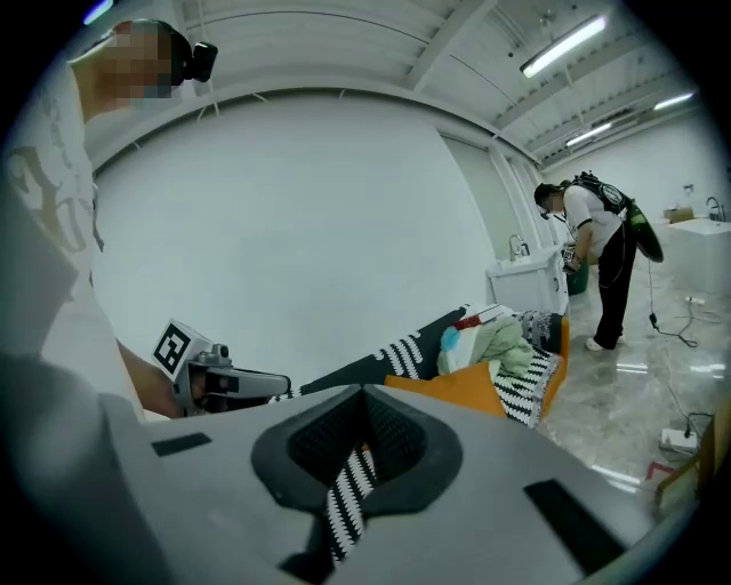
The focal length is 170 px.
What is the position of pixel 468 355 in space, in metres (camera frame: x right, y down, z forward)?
(0.487, 0.284, 0.720)

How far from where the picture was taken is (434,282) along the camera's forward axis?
42.63 inches

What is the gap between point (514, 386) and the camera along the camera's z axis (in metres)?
0.542

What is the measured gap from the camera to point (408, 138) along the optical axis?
3.819 ft

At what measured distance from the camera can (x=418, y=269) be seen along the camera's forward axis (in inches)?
41.29

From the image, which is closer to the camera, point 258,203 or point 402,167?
point 258,203

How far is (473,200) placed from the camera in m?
1.335

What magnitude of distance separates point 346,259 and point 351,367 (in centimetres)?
55.2

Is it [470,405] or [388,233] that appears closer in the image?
[470,405]

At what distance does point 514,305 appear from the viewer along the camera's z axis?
1.118 meters

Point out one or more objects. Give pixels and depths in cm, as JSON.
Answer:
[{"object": "pillow", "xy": [464, 389], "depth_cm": 52.0}]

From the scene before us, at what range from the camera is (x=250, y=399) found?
6.87 inches

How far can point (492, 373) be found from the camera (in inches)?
25.39

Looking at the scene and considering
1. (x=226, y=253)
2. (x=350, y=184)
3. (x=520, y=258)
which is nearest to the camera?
(x=226, y=253)

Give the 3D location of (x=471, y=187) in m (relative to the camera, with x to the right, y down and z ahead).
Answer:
(1.198, -1.224, 1.594)

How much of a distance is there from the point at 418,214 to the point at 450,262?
1.331 ft

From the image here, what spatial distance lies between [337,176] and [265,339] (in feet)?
3.310

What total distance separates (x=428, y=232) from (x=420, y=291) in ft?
1.398
